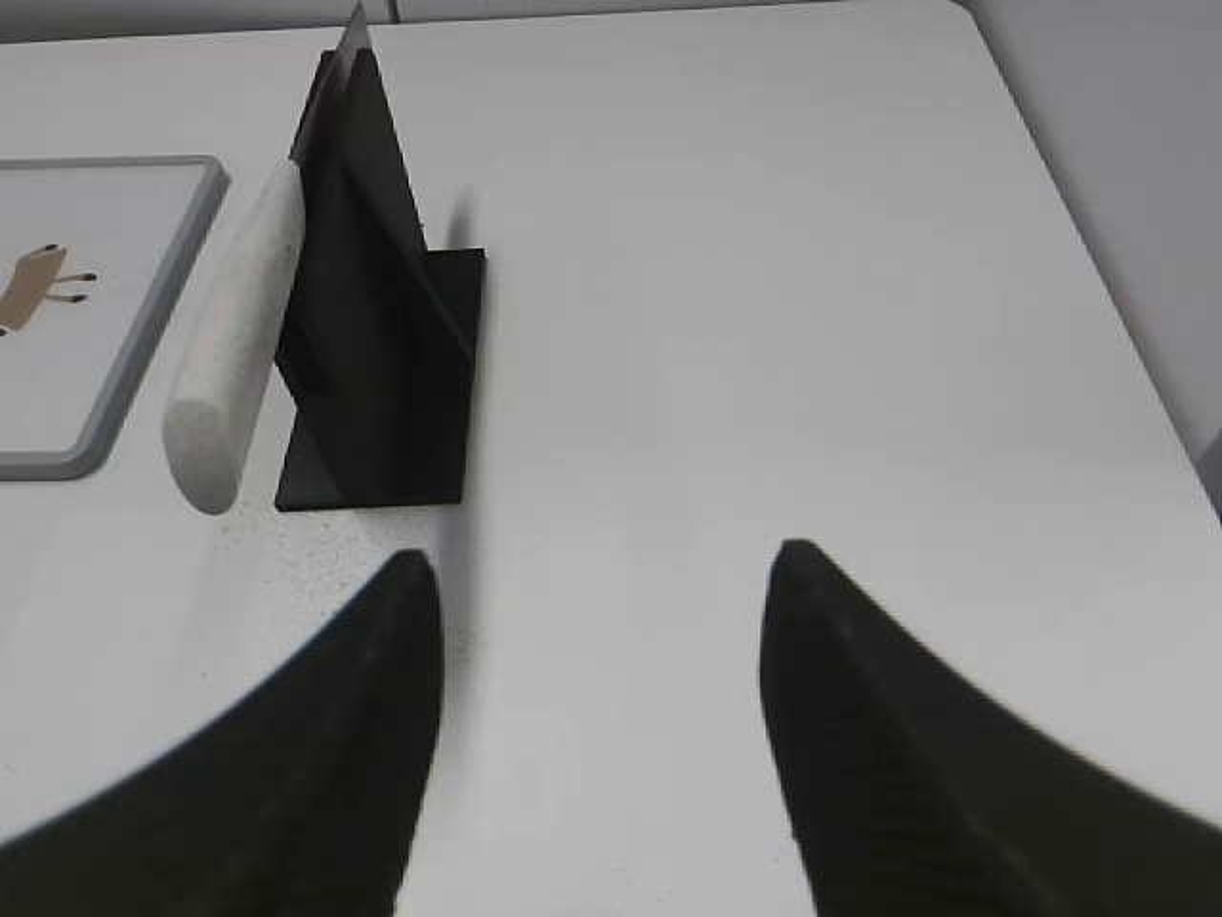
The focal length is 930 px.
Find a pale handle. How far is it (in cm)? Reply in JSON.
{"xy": [231, 352], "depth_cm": 24.8}
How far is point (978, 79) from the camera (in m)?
0.563
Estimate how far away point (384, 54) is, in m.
0.610
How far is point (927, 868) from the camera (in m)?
0.072
